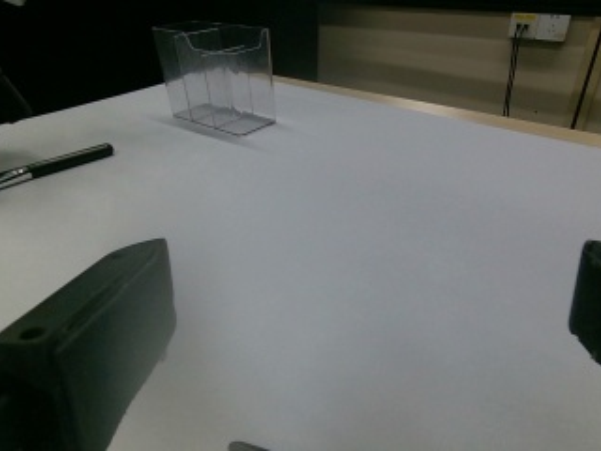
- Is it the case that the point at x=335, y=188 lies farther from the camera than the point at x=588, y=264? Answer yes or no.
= Yes.
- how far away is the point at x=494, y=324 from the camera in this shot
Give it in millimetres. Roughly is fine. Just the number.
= 204
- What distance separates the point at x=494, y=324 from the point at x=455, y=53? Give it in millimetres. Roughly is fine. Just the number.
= 1436
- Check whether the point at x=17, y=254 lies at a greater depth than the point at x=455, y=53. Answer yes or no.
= No.
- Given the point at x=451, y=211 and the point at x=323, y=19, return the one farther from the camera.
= point at x=323, y=19
